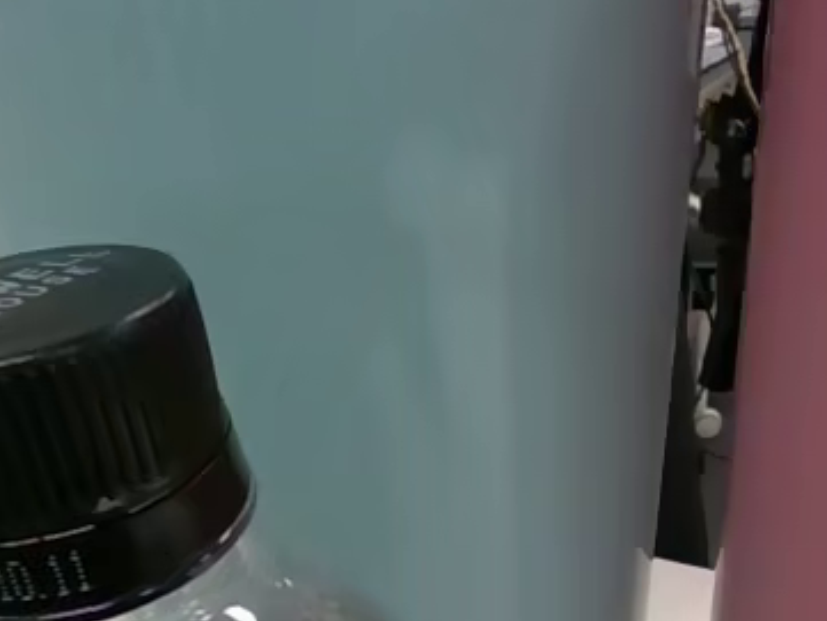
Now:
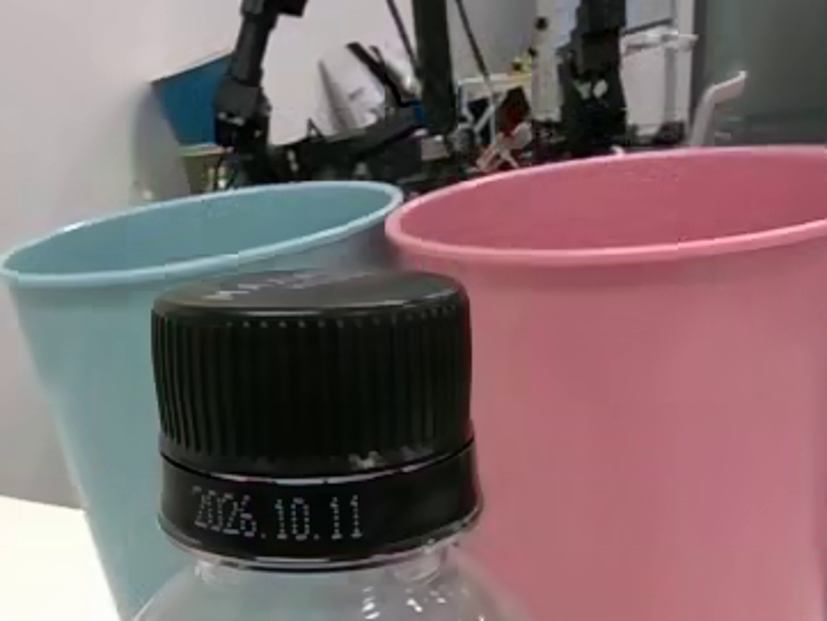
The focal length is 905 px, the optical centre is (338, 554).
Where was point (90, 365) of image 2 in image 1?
[27, 102]
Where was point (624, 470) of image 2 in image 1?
out of view
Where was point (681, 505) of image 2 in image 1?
out of view
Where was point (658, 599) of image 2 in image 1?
out of view
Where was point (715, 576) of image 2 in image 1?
out of view
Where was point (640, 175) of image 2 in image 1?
out of view
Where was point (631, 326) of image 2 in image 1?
out of view
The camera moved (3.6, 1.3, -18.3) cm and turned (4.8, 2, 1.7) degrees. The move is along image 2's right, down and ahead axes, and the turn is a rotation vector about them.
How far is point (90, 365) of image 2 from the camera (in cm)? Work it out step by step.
Same point in image 1: (27, 102)
Lens distortion: small
Corrected for the turn = (27, 102) rotated by (-4.8, -2, -1.7) degrees = (-8, 198)
Shift in y = 198 − 365 = -167 px
Pixels from centre = 198 − 554 = -356 px
Depth = (focal length × move down − pixels from centre × move ahead) / shift = (905 × 1.3 − (-356) × (-18.3)) / (-167) = (1176.5 − 6514.8) / (-167) = -5338.3 / (-167) = 32.0 cm
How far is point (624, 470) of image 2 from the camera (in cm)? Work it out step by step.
Same point in image 1: out of view, so can't triangulate
Depth by eye ≈ 26.5 cm
